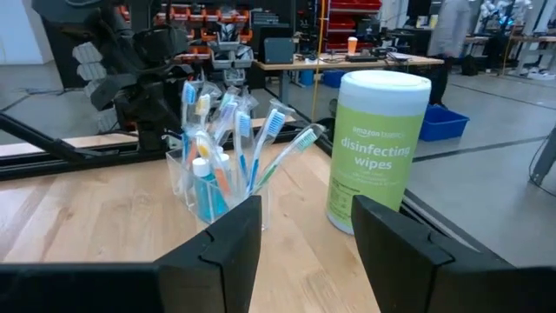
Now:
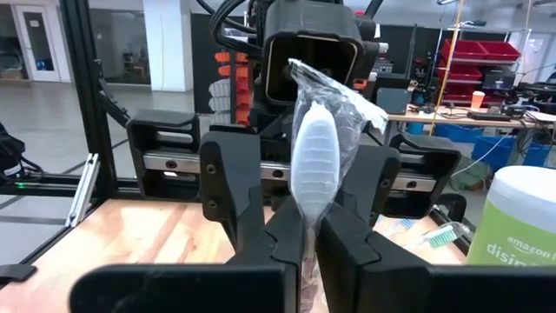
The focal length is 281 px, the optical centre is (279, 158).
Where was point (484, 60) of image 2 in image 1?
[355, 9]
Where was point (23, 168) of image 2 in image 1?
out of view
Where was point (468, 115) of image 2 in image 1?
[346, 58]
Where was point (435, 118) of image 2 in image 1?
[319, 64]
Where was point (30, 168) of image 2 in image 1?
out of view
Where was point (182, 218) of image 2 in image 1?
[49, 191]
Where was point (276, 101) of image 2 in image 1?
moved
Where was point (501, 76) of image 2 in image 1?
[370, 24]
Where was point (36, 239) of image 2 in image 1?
out of view
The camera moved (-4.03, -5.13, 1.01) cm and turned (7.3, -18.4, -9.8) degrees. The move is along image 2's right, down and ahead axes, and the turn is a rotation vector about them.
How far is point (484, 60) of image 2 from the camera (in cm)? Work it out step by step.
Same point in image 1: (355, 9)
Lens distortion: small
Without the rotation = (355, 9) rotated by (-7.3, 18.4, 9.8) degrees = (482, 56)
Shift in y = 56 - 60 = -4 px, too small to triangulate
Estimated depth ≈ 402.5 cm
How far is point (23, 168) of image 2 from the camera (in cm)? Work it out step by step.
Same point in image 1: out of view, so can't triangulate
Estimated depth ≈ 64.4 cm
